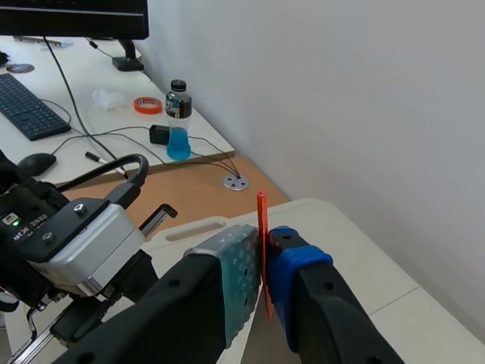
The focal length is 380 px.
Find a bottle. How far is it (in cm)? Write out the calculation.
Position in the image: (178, 98)
Edge pixels: (178, 80), (178, 159)
Span in the image = 159 − 80 = 79 px
Physical span ≈ 22.6 cm
Depth = focal length × physical span / span in the image = 380 × 22.6 / 79 = 108.7 cm
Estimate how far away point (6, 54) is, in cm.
134.9
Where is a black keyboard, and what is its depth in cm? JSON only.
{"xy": [19, 105], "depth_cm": 113.9}
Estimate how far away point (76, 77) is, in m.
1.36
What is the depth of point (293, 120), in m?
0.98
